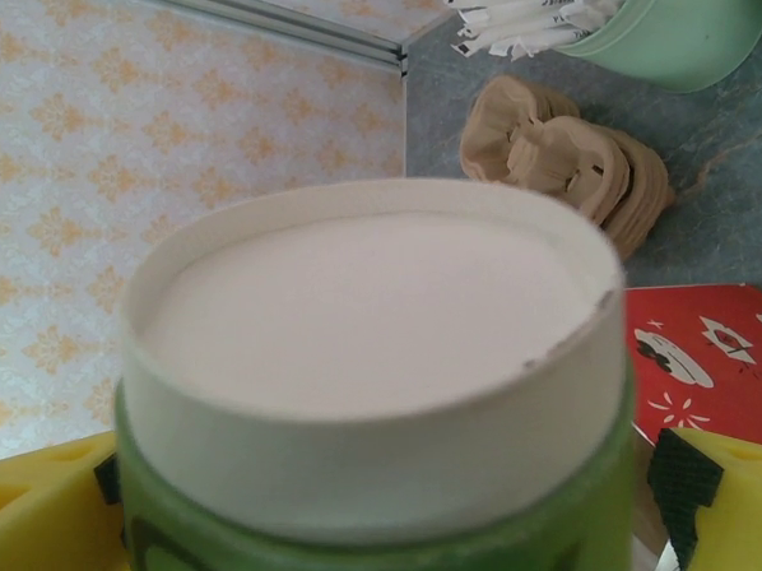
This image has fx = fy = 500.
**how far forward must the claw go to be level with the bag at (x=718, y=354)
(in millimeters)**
145 mm.

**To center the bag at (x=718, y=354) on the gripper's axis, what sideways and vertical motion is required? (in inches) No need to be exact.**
The gripper should go 7 in to the right and 3 in down.

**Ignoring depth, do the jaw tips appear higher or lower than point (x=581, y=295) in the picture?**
In the picture, the jaw tips appear lower than point (x=581, y=295).

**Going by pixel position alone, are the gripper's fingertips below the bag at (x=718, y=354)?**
Yes.

